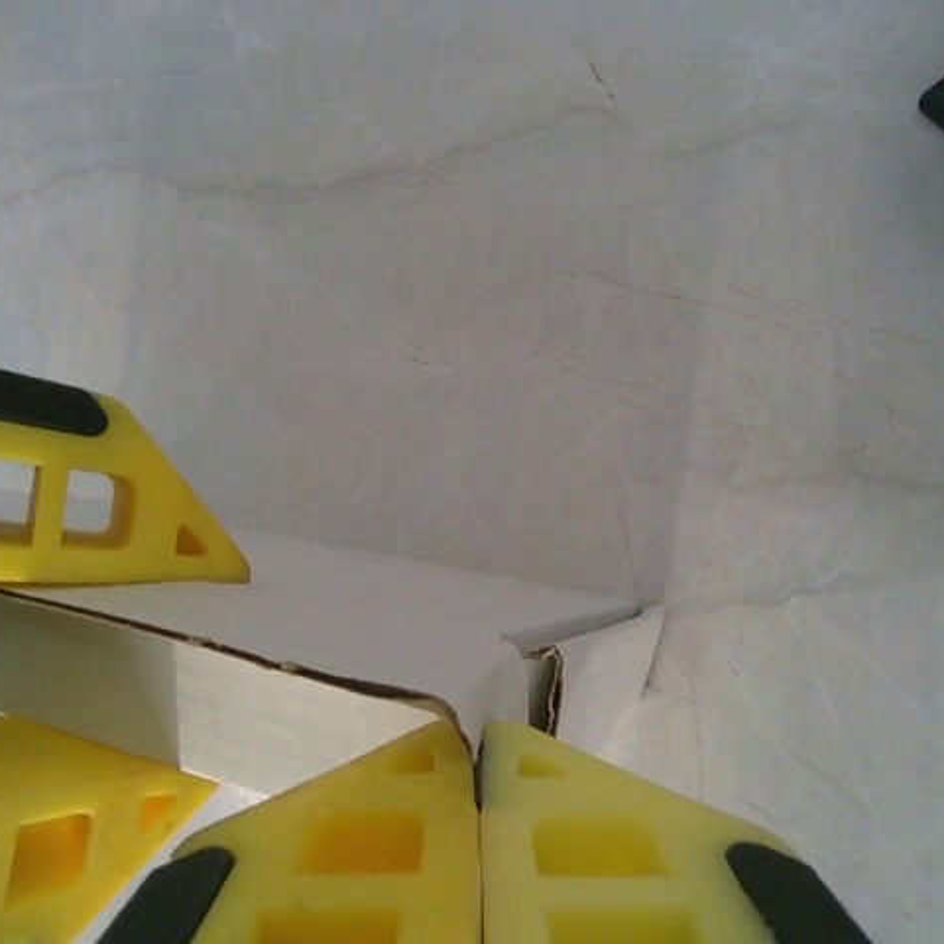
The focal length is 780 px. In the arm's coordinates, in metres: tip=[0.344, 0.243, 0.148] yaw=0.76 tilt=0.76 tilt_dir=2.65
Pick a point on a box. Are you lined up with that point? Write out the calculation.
Box: pixel (358, 620)
Spot straight below the gripper: (616, 714)
Gap right in the picture ≈ -0.023 m
Gap up in the picture ≈ 0.019 m
Picture right, in the arm's axes = (cos(yaw), sin(yaw)) = (cos(0.76), sin(0.76)) = (0.725, 0.689)
Picture up, in the arm's axes = (-sin(yaw), cos(yaw)) = (-0.689, 0.725)
Move = gap right × picture right + gap up × picture up = -0.023 × (0.725, 0.689) + 0.019 × (-0.689, 0.725) = (-0.030, -0.002) m
Target = tip + move = (0.344, 0.243) + (-0.030, -0.002) = (0.314, 0.241) m
Distance to move = √((-0.030)² + (-0.002)²) = 0.030 m
Lined up (within 0.02 m)? 0.030 ≥ 0.02, so no
